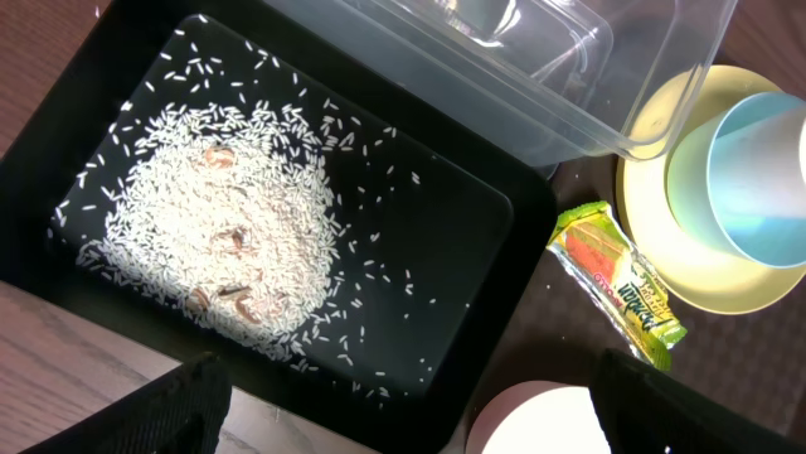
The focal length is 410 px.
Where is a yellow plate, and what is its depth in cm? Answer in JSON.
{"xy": [718, 281], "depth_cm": 31.6}
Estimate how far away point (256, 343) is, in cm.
25.0
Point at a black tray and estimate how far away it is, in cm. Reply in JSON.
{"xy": [466, 225], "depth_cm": 28.1}
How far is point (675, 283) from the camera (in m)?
0.30
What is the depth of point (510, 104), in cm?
20.7
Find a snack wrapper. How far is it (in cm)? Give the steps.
Pixel: (602, 260)
Opposite edges: (597, 306), (648, 263)
Size in the image = √((648 − 597)² + (306 − 263)²) = 67 px
True size ≈ 4.9 cm
Distance from the camera = focal length × true size / size in the image = 410 × 4.9 / 67 = 30.0 cm
